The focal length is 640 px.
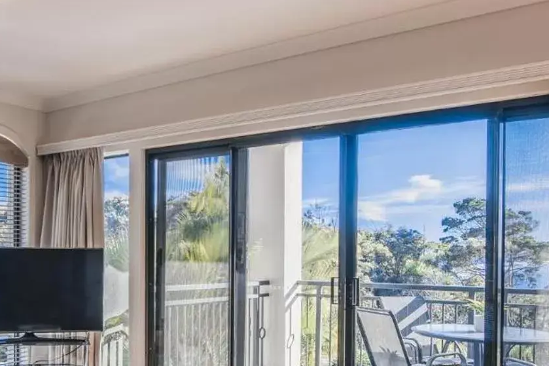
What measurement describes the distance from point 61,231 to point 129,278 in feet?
2.45

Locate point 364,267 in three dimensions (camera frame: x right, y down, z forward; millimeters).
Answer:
(509, 518, 4001)

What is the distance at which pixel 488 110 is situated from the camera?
12.3 ft

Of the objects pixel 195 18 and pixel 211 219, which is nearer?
pixel 195 18

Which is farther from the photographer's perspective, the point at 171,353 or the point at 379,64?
the point at 171,353

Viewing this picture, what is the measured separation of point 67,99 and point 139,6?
201 cm

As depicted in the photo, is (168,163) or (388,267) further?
(168,163)

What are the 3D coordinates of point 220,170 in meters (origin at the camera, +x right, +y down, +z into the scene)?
(-0.40, -0.08, 4.59)

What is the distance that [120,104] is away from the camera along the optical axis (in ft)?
16.0

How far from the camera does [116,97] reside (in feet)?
16.0

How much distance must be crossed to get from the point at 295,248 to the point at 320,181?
47 cm

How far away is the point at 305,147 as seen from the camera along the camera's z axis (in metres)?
4.29

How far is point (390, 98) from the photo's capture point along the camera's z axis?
12.6 ft

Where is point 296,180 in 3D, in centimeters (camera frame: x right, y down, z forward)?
(11, 0, 432)

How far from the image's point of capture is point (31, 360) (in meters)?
4.65

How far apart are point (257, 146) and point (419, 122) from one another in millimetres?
1057

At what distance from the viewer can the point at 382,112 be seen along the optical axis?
12.9 ft

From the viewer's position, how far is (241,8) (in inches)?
141

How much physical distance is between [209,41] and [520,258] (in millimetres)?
2125

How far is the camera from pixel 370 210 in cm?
402

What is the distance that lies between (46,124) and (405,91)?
301 cm
